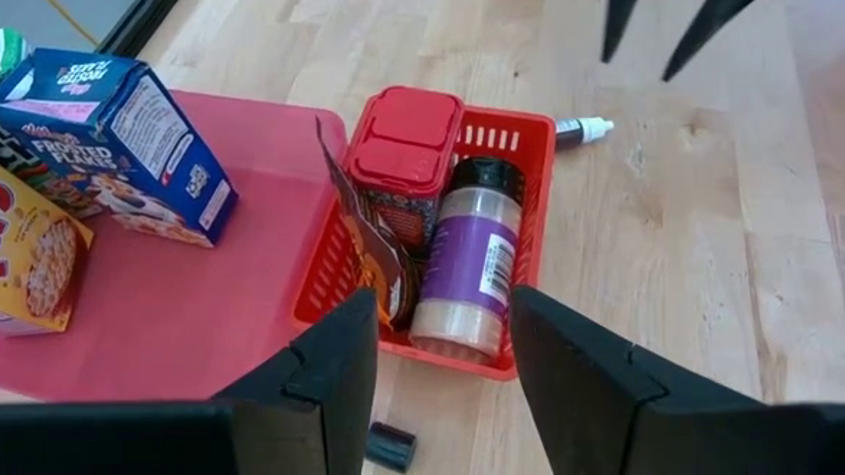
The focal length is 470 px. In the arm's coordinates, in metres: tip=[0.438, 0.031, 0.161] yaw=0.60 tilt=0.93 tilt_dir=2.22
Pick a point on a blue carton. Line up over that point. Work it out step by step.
Blue carton: at (81, 102)
Where the gripper would land: (437, 424)
Offset right in the image ≈ -0.162 m
Offset up in the image ≈ 0.121 m
Image right, in the arm's axes = (cos(yaw), sin(yaw)) = (cos(0.60), sin(0.60)) = (0.825, 0.565)
Image up, in the arm's axes = (-sin(yaw), cos(yaw)) = (-0.565, 0.825)
Move = offset right × image right + offset up × image up = -0.162 × (0.825, 0.565) + 0.121 × (-0.565, 0.825) = (-0.202, 0.008) m
Target = tip + move = (0.438, 0.031) + (-0.202, 0.008) = (0.236, 0.039) m
Distance to move = √((-0.202)² + 0.008²) = 0.202 m
Lined up already (within 0.02 m)? 0.202 ≥ 0.02, so no
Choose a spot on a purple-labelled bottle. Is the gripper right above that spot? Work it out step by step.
Purple-labelled bottle: at (458, 323)
Where the gripper would land: (437, 424)
Offset right in the image ≈ 0.012 m
Offset up in the image ≈ 0.037 m
Image right, in the arm's axes = (cos(yaw), sin(yaw)) = (cos(0.60), sin(0.60)) = (0.825, 0.565)
Image up, in the arm's axes = (-sin(yaw), cos(yaw)) = (-0.565, 0.825)
Move = offset right × image right + offset up × image up = 0.012 × (0.825, 0.565) + 0.037 × (-0.565, 0.825) = (-0.011, 0.037) m
Target = tip + move = (0.438, 0.031) + (-0.011, 0.037) = (0.427, 0.068) m
Distance to move = √((-0.011)² + 0.037²) = 0.039 m
Lined up (within 0.02 m)? 0.039 ≥ 0.02, so no
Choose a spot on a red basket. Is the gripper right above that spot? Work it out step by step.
Red basket: at (513, 136)
Where the gripper would land: (437, 424)
Offset right in the image ≈ 0.052 m
Offset up in the image ≈ 0.150 m
Image right, in the arm's axes = (cos(yaw), sin(yaw)) = (cos(0.60), sin(0.60)) = (0.825, 0.565)
Image up, in the arm's axes = (-sin(yaw), cos(yaw)) = (-0.565, 0.825)
Move = offset right × image right + offset up × image up = 0.052 × (0.825, 0.565) + 0.150 × (-0.565, 0.825) = (-0.042, 0.153) m
Target = tip + move = (0.438, 0.031) + (-0.042, 0.153) = (0.396, 0.184) m
Distance to move = √((-0.042)² + 0.153²) = 0.159 m
Lined up (within 0.02 m)? 0.159 ≥ 0.02, so no
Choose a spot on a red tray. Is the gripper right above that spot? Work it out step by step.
Red tray: at (180, 323)
Where the gripper would land: (437, 424)
Offset right in the image ≈ -0.157 m
Offset up in the image ≈ 0.059 m
Image right, in the arm's axes = (cos(yaw), sin(yaw)) = (cos(0.60), sin(0.60)) = (0.825, 0.565)
Image up, in the arm's axes = (-sin(yaw), cos(yaw)) = (-0.565, 0.825)
Move = offset right × image right + offset up × image up = -0.157 × (0.825, 0.565) + 0.059 × (-0.565, 0.825) = (-0.163, -0.040) m
Target = tip + move = (0.438, 0.031) + (-0.163, -0.040) = (0.275, -0.009) m
Distance to move = √((-0.163)² + (-0.040)²) = 0.168 m
Lined up (within 0.02 m)? 0.168 ≥ 0.02, so no
